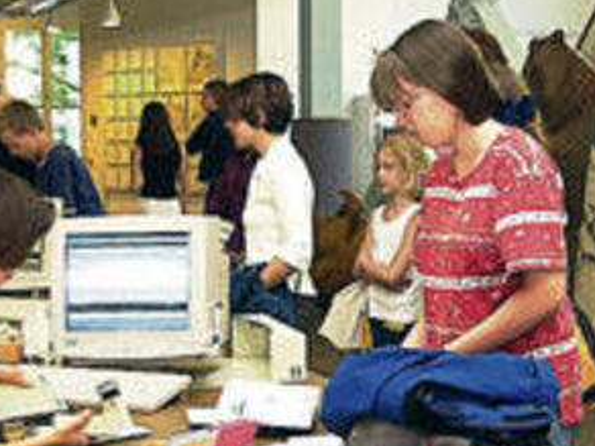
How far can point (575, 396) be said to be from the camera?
9.64 feet

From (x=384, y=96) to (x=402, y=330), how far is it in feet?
6.51

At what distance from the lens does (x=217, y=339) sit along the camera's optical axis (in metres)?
3.26

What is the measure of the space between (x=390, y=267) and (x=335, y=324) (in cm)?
47

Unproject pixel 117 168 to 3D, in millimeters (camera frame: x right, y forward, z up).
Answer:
(-1530, 11930, 466)

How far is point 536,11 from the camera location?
25.9 feet

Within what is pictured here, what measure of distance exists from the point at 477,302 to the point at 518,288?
9 cm

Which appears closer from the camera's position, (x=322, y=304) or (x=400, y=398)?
(x=400, y=398)

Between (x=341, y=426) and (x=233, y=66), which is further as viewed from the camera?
(x=233, y=66)

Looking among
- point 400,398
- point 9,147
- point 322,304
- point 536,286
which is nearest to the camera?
point 400,398

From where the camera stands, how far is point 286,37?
9.70 metres

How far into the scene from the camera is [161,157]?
919 cm

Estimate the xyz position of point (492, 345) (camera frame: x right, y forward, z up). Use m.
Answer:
(0.39, 2.73, -0.24)

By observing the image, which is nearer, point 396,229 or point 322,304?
point 396,229

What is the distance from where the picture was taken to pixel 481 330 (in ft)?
8.95

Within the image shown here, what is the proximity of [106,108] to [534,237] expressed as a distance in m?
9.79

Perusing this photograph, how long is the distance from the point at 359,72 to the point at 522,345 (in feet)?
21.7

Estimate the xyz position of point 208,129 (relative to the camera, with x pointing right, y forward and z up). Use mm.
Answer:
(-549, 8693, 582)

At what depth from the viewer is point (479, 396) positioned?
2245 millimetres

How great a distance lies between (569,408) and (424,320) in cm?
37

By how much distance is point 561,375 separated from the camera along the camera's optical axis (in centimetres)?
287

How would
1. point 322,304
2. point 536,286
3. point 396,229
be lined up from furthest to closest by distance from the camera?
point 322,304 > point 396,229 > point 536,286

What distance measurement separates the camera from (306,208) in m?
4.48
